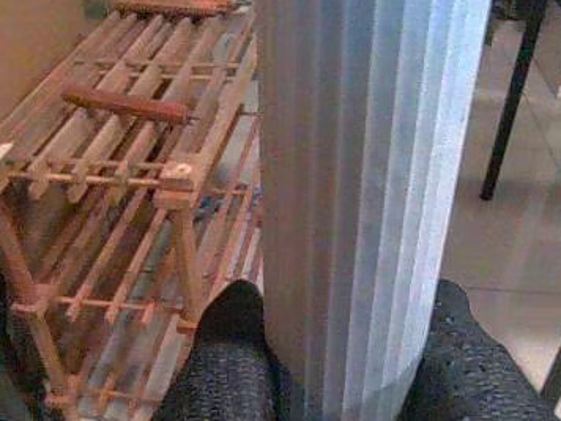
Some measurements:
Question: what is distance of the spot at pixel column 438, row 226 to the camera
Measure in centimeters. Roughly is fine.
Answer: 7 centimeters from the camera.

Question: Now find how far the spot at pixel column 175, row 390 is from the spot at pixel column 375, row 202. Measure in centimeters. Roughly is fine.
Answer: I get 3 centimeters.

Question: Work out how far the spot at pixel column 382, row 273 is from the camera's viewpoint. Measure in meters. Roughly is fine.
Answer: Roughly 0.07 meters.

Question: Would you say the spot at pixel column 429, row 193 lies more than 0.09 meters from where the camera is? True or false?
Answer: False.

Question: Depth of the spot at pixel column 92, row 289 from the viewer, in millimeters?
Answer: The spot at pixel column 92, row 289 sits about 803 millimeters away.

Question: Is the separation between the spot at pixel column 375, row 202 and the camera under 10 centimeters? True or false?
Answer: True.

